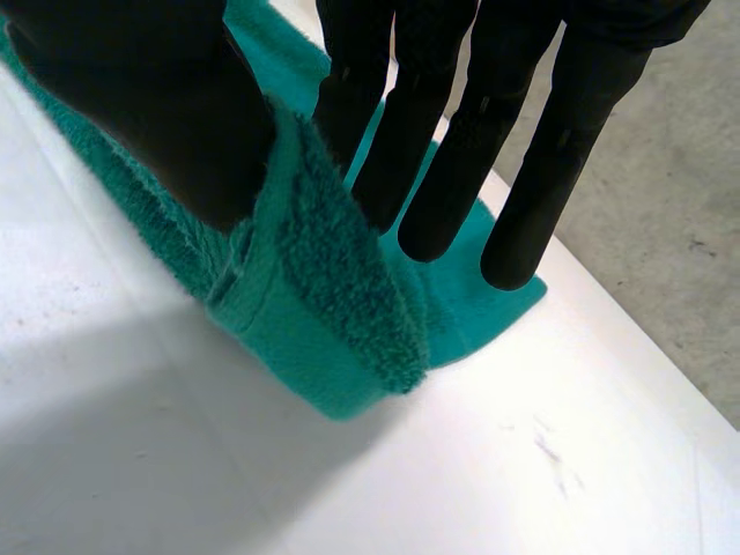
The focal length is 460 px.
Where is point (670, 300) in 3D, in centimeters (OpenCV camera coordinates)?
(35.6, 3.1, 52.9)

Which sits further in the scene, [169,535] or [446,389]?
[446,389]

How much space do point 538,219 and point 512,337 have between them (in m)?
0.202

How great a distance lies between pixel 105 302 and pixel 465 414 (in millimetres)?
160

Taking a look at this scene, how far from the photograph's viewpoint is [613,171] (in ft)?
1.768

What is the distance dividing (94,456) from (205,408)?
0.106ft

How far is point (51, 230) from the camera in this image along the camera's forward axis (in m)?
0.147

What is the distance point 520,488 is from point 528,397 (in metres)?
0.069

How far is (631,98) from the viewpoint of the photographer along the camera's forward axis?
51.4cm

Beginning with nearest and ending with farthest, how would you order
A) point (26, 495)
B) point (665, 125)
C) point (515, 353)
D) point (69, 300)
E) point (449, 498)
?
1. point (26, 495)
2. point (69, 300)
3. point (449, 498)
4. point (515, 353)
5. point (665, 125)

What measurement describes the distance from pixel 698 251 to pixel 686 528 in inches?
13.31

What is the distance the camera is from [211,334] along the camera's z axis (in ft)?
0.514

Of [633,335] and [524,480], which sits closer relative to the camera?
[524,480]

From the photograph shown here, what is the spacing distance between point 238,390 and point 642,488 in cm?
26.6

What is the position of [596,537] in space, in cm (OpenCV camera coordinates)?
(11.2, 12.8, 21.9)

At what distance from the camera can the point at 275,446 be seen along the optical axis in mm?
145

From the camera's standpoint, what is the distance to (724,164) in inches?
18.90

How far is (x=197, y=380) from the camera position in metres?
0.144

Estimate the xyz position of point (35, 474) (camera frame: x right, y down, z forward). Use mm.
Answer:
(-77, 47, 105)

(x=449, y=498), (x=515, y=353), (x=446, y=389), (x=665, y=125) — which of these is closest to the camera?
(x=449, y=498)

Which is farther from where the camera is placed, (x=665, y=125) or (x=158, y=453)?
(x=665, y=125)

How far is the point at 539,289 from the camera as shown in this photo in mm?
387

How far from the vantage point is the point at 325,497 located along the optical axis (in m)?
0.145
